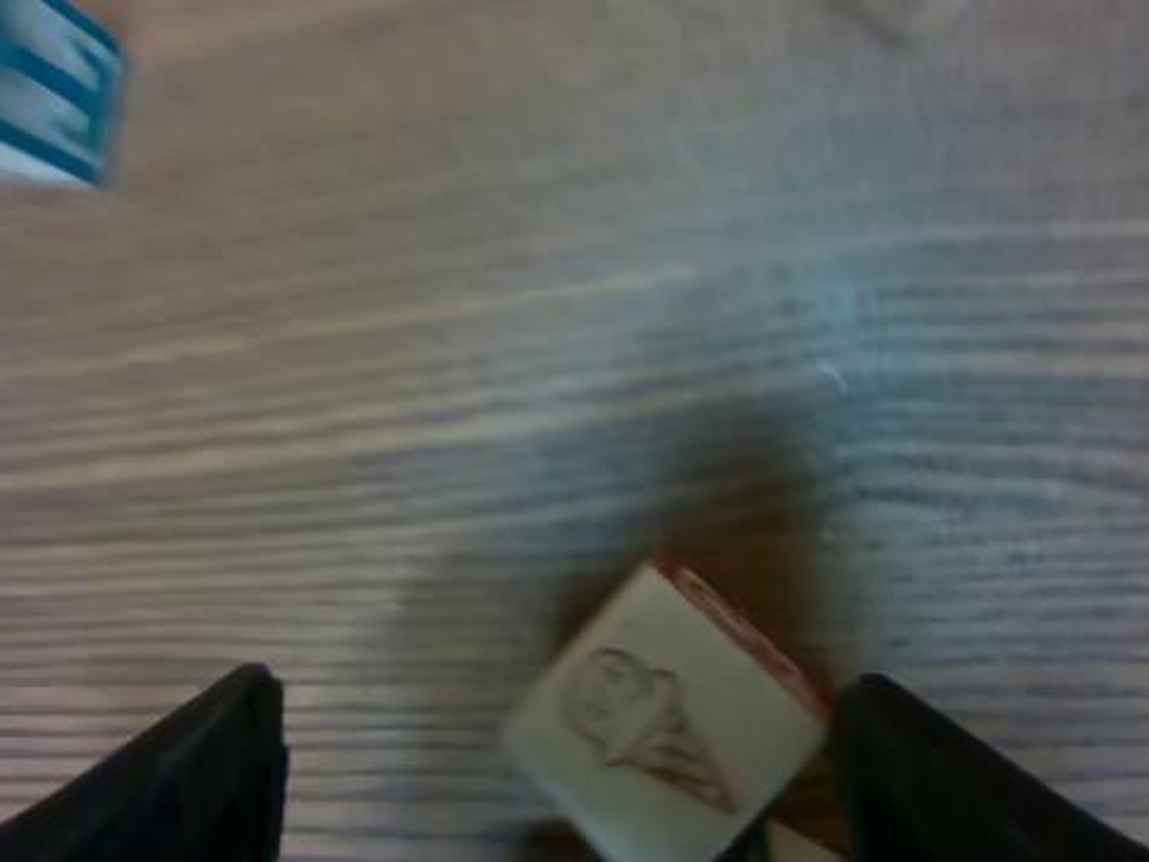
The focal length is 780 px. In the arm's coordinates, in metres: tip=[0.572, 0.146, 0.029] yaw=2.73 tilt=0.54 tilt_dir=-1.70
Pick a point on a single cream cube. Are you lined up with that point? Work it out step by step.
Single cream cube: pixel (657, 717)
Spot straight below the gripper: (578, 712)
Gap right in the picture ≈ 0.010 m
Gap up in the picture ≈ 0.000 m
Picture right, in the arm's axes = (cos(yaw), sin(yaw)) = (cos(2.73), sin(2.73)) = (-0.916, 0.400)
Picture up, in the arm's axes = (-sin(yaw), cos(yaw)) = (-0.400, -0.916)
Move = gap right · picture right + gap up · picture up = 0.010 · (-0.916, 0.400) + 0.000 · (-0.400, -0.916) = (-0.009, 0.004) m
Goal = tip + move = (0.572, 0.146) + (-0.009, 0.004) = (0.563, 0.150) m
Distance to move = √((-0.009)² + 0.004²) = 0.010 m
Lined up (within 0.02 m)? 0.010 < 0.02, so yes
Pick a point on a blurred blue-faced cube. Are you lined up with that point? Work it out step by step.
Blurred blue-faced cube: pixel (5, 87)
Spot straight below the gripper: (578, 712)
Gap right in the picture ≈ -0.106 m
Gap up in the picture ≈ 0.097 m
Picture right, in the arm's axes = (cos(yaw), sin(yaw)) = (cos(2.73), sin(2.73)) = (-0.916, 0.400)
Picture up, in the arm's axes = (-sin(yaw), cos(yaw)) = (-0.400, -0.916)
Move = gap right · picture right + gap up · picture up = -0.106 · (-0.916, 0.400) + 0.097 · (-0.400, -0.916) = (0.058, -0.131) m
Goal = tip + move = (0.572, 0.146) + (0.058, -0.131) = (0.630, 0.015) m
Distance to move = √(0.058² + (-0.131)²) = 0.143 m
Lined up (within 0.02 m)? 0.143 ≥ 0.02, so no
